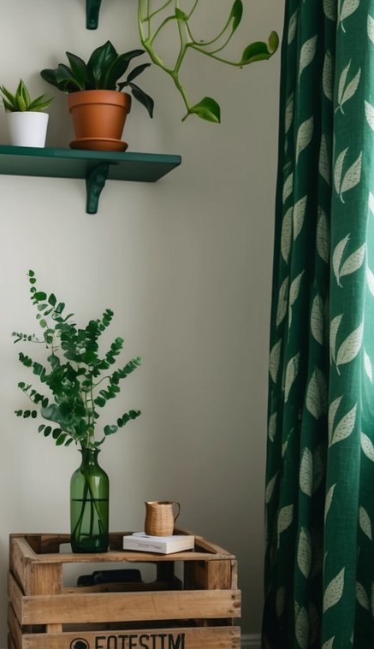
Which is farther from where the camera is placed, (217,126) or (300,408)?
(217,126)

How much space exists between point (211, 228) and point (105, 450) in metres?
0.72

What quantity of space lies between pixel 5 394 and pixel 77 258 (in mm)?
438

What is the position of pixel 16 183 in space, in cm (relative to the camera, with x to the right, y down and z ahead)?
(-48, -40, 271)

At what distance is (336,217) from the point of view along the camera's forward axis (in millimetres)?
2215

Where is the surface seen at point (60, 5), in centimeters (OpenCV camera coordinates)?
(-36, -91, 277)

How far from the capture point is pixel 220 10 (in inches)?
114

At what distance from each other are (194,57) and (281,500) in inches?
52.1

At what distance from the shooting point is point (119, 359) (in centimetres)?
280

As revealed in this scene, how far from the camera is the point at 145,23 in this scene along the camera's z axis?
2840 mm

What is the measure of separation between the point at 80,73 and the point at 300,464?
1.20 meters

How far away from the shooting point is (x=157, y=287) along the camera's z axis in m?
2.82

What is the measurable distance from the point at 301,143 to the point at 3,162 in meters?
0.79

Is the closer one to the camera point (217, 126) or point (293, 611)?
point (293, 611)

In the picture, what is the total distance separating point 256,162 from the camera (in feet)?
9.55

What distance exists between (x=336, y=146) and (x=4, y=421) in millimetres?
1184

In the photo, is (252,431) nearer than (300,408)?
No

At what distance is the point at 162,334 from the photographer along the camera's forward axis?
2.82 meters

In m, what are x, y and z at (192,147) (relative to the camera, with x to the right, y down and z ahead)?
(0.02, -0.52, 2.86)

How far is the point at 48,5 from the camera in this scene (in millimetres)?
2766

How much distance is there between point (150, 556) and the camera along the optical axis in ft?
7.61
